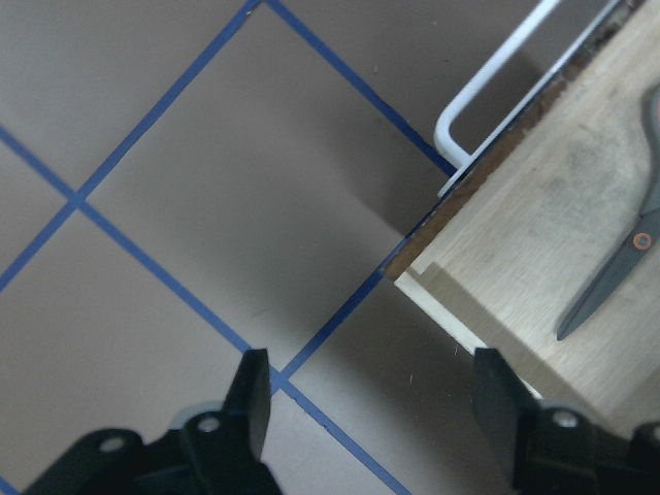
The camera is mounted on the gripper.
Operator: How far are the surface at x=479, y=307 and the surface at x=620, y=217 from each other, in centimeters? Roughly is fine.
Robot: around 11 centimeters
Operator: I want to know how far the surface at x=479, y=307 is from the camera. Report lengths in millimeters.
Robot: around 309 millimeters
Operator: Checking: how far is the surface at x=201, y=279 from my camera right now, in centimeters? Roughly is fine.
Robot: around 41 centimeters
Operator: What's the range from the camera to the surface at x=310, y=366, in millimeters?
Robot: around 414 millimeters
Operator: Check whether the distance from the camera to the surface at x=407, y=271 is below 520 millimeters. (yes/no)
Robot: yes
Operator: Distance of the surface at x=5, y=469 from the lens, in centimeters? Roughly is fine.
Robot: around 40 centimeters
